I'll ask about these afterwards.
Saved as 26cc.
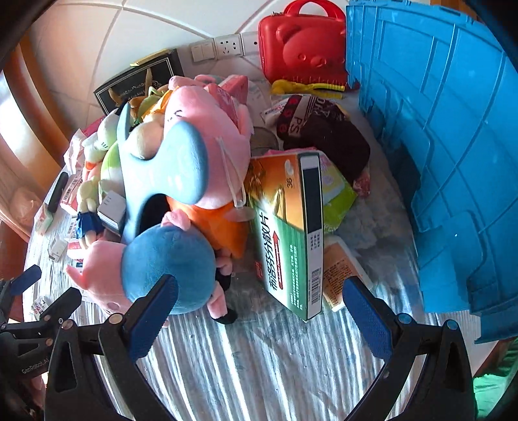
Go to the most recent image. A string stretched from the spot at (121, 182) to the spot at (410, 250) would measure 40.5 centimetres.
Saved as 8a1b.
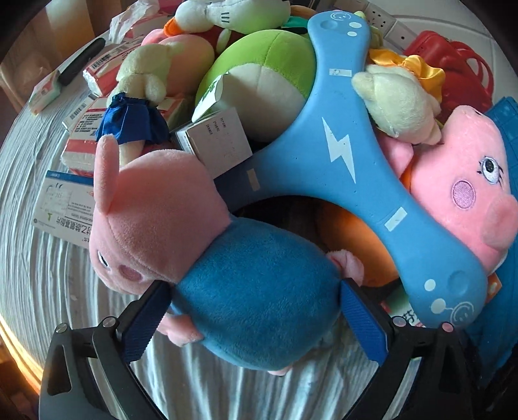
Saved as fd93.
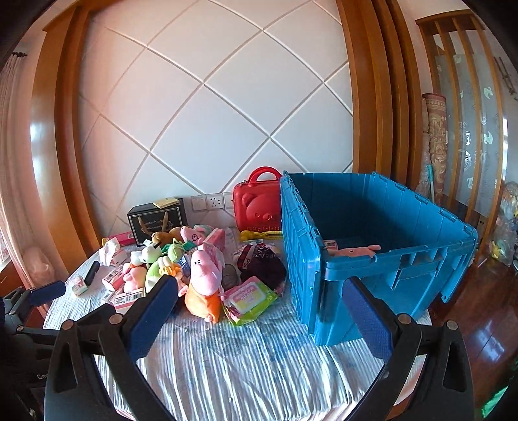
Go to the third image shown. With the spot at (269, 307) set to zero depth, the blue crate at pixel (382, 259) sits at -28.7 centimetres.
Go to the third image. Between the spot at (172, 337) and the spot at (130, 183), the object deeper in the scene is the spot at (130, 183).
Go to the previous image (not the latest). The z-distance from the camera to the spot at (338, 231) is 14.7 centimetres.
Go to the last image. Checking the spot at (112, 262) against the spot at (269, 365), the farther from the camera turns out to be the spot at (112, 262).
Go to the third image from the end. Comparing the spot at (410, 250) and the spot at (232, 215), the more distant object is the spot at (410, 250).
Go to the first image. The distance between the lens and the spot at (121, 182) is 21.3 centimetres.
